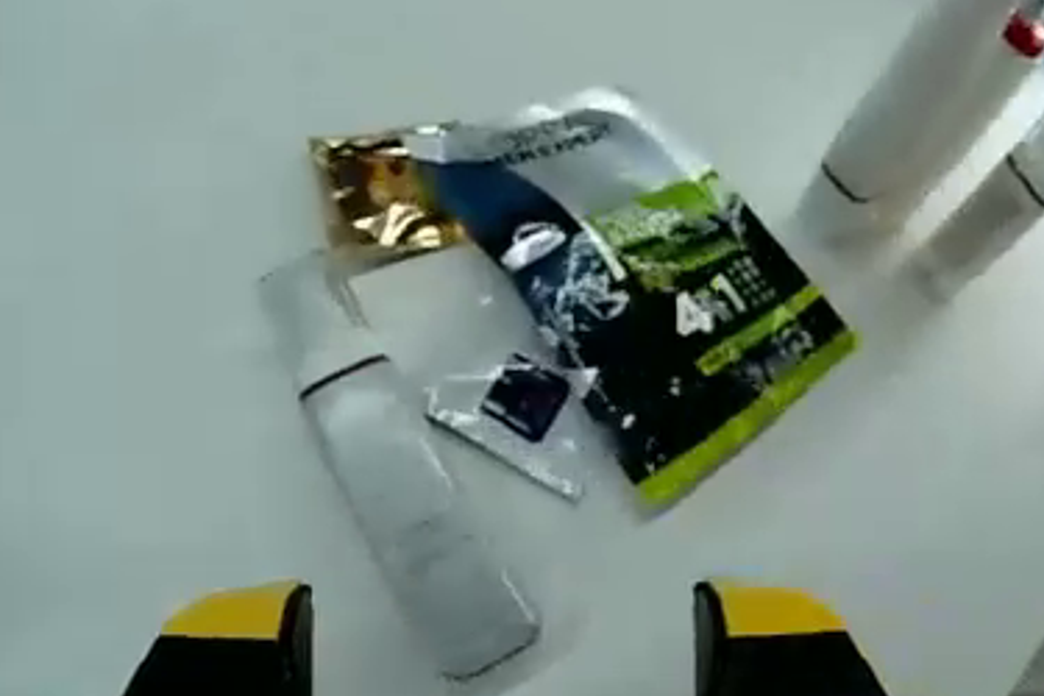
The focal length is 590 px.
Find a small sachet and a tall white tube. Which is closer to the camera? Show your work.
Small sachet: pixel (513, 410), depth ≈ 17.8 cm
Tall white tube: pixel (931, 70), depth ≈ 14.0 cm
Comparison: 14.0 < 17.8
Closer to the camera: tall white tube
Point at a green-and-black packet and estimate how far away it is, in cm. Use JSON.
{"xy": [652, 307], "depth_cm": 19.6}
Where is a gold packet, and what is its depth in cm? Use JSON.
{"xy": [374, 196], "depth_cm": 20.8}
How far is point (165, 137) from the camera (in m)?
0.22
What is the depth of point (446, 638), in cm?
12.5
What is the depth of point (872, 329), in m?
0.21
